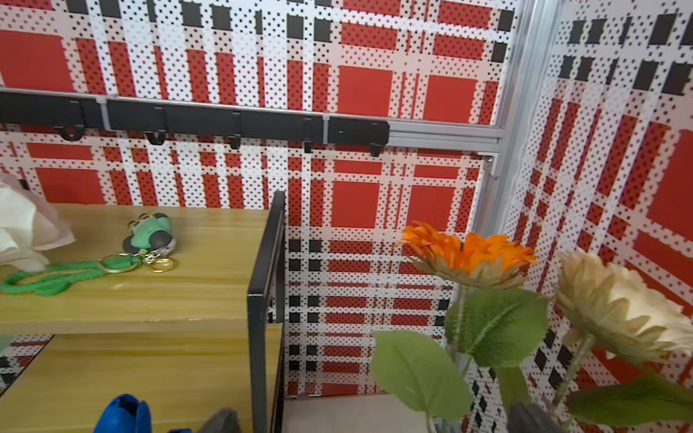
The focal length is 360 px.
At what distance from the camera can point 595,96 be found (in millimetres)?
357

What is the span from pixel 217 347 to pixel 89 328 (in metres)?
0.228

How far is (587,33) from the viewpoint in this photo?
1.218ft

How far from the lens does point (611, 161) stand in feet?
1.089

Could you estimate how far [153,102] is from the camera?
0.413m

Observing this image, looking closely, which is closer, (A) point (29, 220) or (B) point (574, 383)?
(A) point (29, 220)

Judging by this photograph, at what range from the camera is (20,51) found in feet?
1.361

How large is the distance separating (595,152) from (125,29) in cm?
51.5

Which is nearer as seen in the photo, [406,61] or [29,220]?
[29,220]

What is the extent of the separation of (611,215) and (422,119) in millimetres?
248

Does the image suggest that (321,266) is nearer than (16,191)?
No

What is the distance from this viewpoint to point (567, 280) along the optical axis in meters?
0.227

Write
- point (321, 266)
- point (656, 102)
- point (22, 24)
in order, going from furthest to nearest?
point (321, 266)
point (22, 24)
point (656, 102)

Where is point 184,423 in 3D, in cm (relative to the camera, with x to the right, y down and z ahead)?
(-17.2, 20.8, 39.0)

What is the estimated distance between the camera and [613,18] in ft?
1.111

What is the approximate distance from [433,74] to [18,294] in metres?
0.463

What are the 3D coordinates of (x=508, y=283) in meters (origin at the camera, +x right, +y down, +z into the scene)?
(0.111, 0.042, 0.233)

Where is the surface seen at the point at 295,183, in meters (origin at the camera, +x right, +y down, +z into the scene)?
(-0.069, -0.042, 0.508)

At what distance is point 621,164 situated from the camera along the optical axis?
320 millimetres

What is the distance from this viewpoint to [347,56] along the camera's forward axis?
1.454 feet

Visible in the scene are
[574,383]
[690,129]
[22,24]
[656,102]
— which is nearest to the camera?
[690,129]

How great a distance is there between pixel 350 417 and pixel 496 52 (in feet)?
1.877

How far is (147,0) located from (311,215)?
0.296 metres
